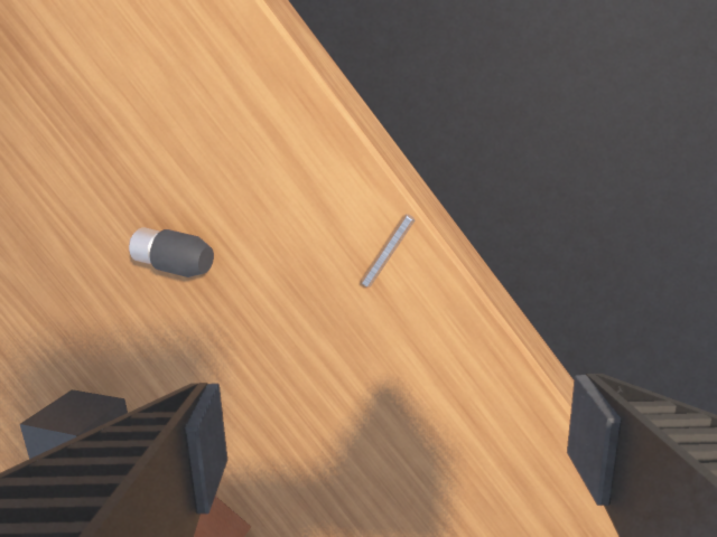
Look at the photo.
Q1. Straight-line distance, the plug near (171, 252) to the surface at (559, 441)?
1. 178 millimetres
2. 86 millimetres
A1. 1. 178 millimetres

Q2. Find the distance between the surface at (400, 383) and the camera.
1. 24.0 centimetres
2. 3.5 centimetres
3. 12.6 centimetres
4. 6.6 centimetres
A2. 1. 24.0 centimetres

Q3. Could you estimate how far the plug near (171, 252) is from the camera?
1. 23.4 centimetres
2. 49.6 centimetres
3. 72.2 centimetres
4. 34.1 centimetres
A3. 1. 23.4 centimetres

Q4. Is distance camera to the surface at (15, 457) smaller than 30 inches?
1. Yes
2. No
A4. 1. Yes

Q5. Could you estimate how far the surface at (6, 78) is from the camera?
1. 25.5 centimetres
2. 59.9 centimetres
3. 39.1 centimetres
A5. 1. 25.5 centimetres

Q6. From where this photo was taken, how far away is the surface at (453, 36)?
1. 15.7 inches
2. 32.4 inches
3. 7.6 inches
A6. 2. 32.4 inches

